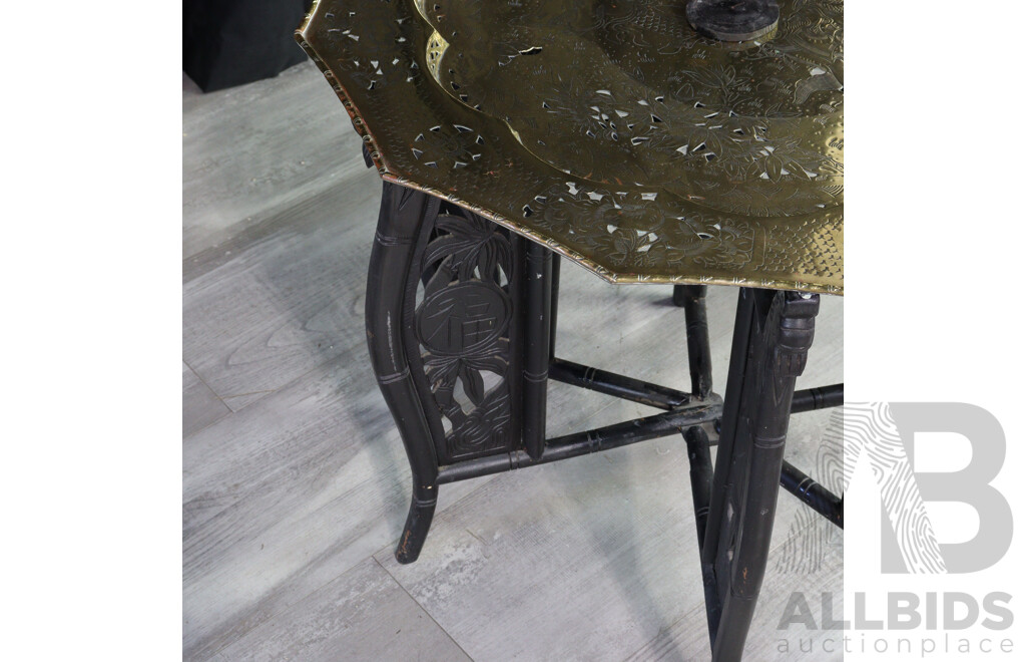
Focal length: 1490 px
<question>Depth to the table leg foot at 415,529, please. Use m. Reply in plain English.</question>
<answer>Relative to the camera, the table leg foot at 415,529 sits at a depth of 1.88 m.</answer>
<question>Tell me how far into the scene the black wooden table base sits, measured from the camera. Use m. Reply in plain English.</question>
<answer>The photo places the black wooden table base at a depth of 1.75 m.</answer>
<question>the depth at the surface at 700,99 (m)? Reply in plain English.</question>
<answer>The surface at 700,99 appears at a camera distance of 1.44 m.</answer>
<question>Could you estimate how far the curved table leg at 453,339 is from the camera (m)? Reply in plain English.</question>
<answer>The distance from the camera to the curved table leg at 453,339 is 1.68 m.</answer>
